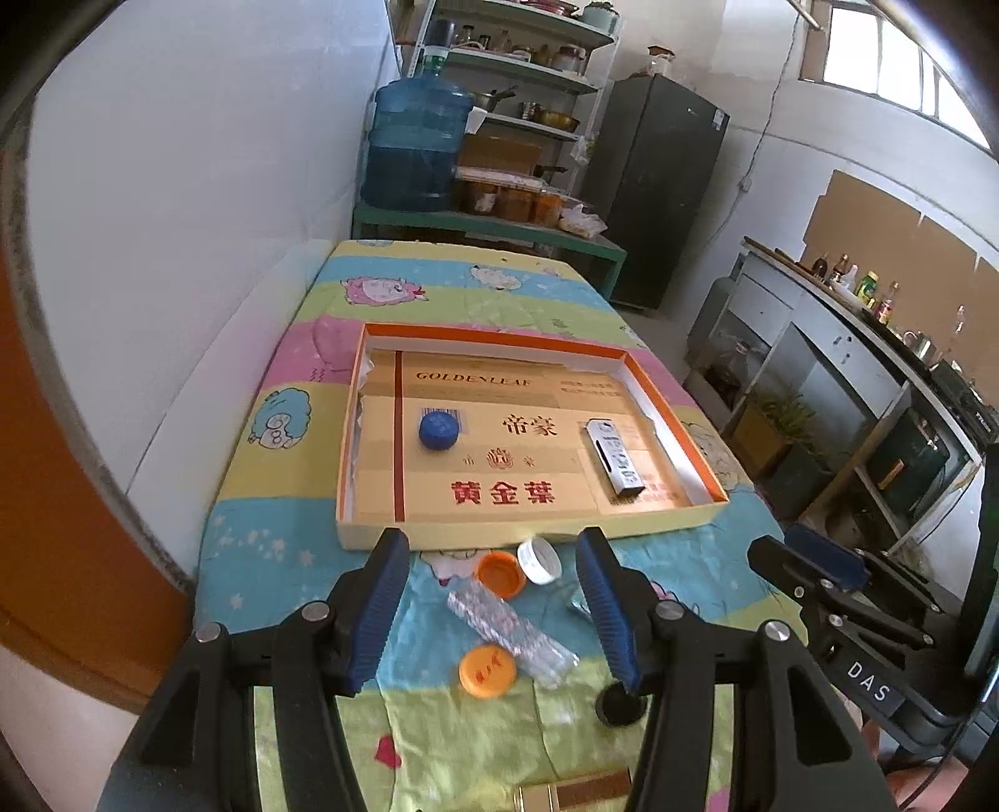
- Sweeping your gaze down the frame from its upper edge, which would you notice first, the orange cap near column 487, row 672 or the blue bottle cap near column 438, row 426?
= the blue bottle cap
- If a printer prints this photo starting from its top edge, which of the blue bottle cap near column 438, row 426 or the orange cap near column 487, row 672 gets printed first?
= the blue bottle cap
